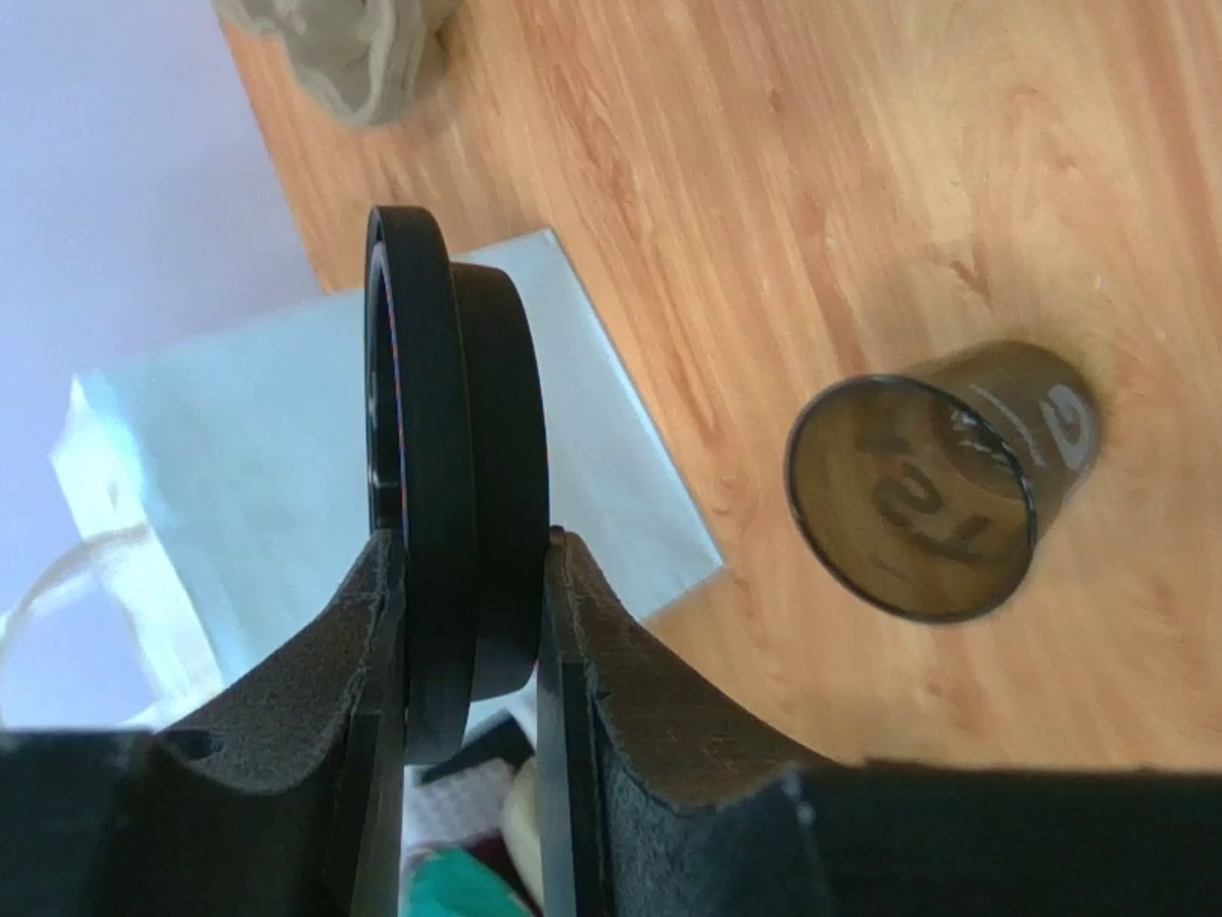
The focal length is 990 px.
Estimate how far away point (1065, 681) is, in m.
0.403
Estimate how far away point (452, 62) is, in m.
0.567
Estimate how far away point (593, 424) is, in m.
0.519
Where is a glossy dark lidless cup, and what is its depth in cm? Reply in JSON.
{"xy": [944, 448], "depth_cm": 39.4}
